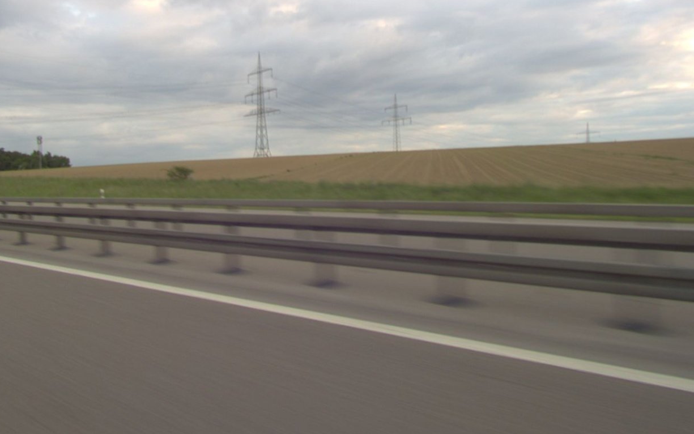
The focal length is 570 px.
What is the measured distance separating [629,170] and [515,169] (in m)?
14.0

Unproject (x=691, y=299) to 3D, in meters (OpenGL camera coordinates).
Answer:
(3.12, -0.72, -5.66)

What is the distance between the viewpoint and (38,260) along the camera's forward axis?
36.7 feet

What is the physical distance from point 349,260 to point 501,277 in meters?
2.04

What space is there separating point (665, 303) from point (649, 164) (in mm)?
66446

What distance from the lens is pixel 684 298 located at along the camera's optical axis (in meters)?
5.69

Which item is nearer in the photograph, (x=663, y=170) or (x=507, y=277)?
(x=507, y=277)

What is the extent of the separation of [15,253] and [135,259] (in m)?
3.70

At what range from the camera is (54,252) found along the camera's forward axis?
41.3 feet

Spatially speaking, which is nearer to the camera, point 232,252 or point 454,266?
point 454,266

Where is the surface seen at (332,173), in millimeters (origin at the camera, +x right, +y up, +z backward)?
(-2220, 6005, -79622)

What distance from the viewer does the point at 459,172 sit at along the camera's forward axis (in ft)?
239

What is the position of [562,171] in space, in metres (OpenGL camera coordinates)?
(23.33, 4.98, -65.16)

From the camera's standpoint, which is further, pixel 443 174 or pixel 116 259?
pixel 443 174

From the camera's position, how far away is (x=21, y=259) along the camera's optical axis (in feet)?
37.0

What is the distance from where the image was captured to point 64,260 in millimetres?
11229

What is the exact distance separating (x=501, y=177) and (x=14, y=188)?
180 feet

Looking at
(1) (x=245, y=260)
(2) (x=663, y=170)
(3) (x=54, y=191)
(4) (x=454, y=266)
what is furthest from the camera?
(2) (x=663, y=170)

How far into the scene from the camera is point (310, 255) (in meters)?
8.16

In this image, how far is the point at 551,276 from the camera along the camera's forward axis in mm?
6319

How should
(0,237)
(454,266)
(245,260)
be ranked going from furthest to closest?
(0,237), (245,260), (454,266)

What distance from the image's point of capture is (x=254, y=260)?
35.1 feet

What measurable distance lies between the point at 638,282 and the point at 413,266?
2343mm
